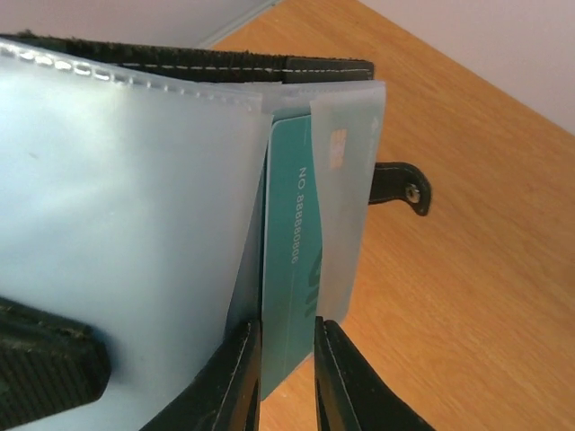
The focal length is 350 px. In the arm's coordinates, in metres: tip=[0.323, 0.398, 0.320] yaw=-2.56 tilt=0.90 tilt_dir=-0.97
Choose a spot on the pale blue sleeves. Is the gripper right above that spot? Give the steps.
Pale blue sleeves: at (127, 198)
Spot straight below the gripper: (296, 372)
Gap right in the image ≈ -0.023 m
Gap up in the image ≈ 0.015 m
Image right, in the arm's axes = (cos(yaw), sin(yaw)) = (cos(-2.56), sin(-2.56)) = (-0.836, -0.549)
Image up, in the arm's axes = (-sin(yaw), cos(yaw)) = (0.549, -0.836)
Move = gap right × image right + gap up × image up = -0.023 × (-0.836, -0.549) + 0.015 × (0.549, -0.836) = (0.027, 0.000) m
Goal = tip + move = (0.323, 0.398) + (0.027, 0.000) = (0.350, 0.398) m
Distance to move = √(0.027² + 0.000²) = 0.027 m
Lined up (within 0.02 m)? 0.027 ≥ 0.02, so no
